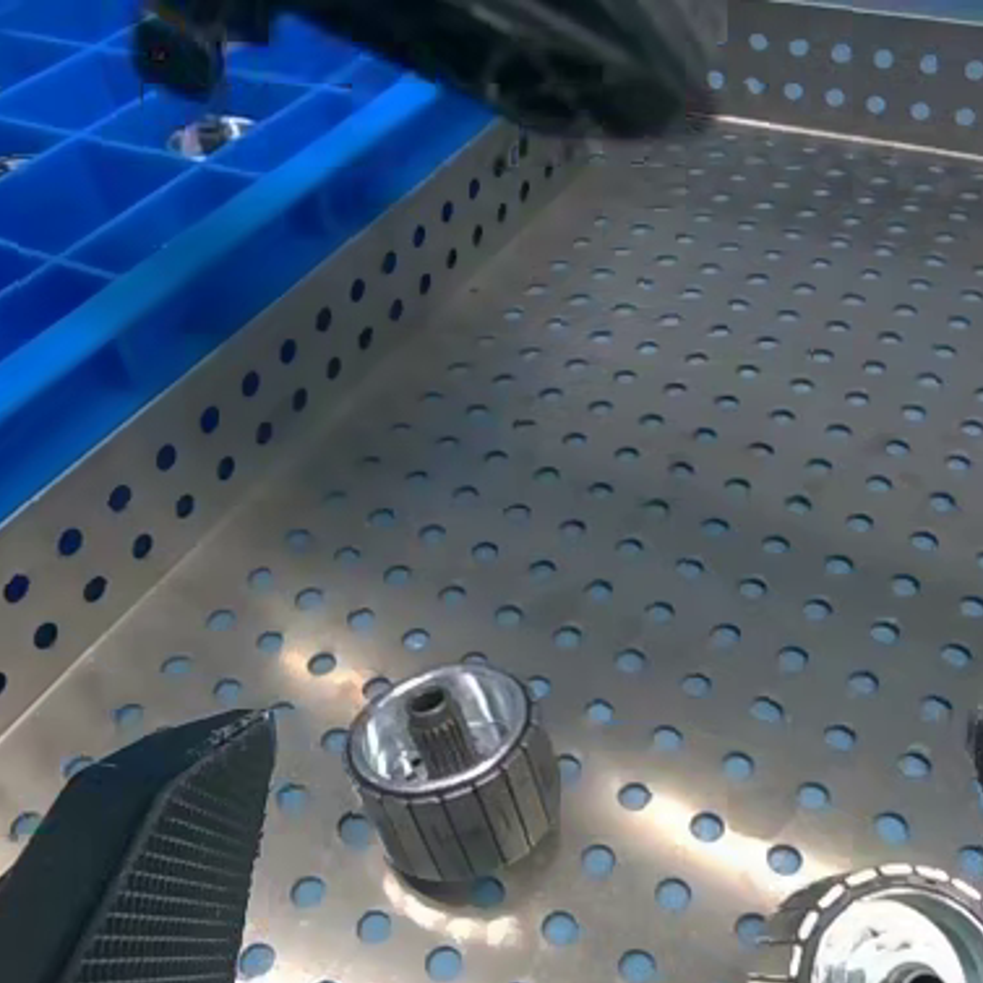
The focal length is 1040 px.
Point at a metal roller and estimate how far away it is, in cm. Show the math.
Location: (452, 767)
Edge pixels: (368, 814), (543, 733)
Span in the image = sqrt((543 - 368)**2 + (814 - 733)**2) = 193 px
Physical span ~ 3.8 cm
Distance from the camera = focal length * physical span / span in the image = 1040 * 3.8 / 193 = 20.5 cm
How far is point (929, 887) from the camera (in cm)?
17.1
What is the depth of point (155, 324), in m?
0.268
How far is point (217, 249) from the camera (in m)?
0.286
